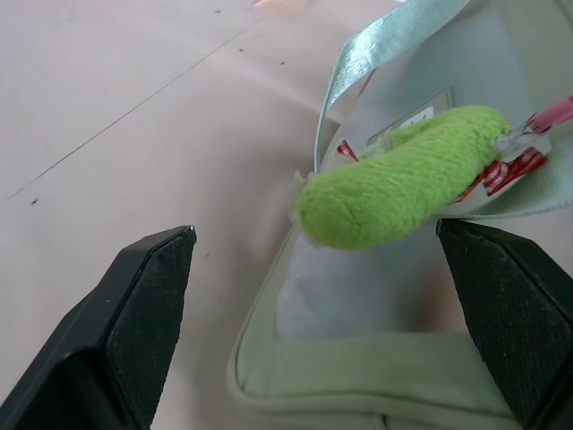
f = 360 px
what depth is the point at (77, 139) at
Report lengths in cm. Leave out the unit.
23
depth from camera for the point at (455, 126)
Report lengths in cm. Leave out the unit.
9
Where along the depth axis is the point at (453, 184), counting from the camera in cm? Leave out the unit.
8
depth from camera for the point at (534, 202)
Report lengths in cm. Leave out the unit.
8
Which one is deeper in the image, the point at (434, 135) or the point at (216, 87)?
point at (216, 87)
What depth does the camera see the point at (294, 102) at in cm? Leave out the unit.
31
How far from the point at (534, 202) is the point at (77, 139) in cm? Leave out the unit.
26
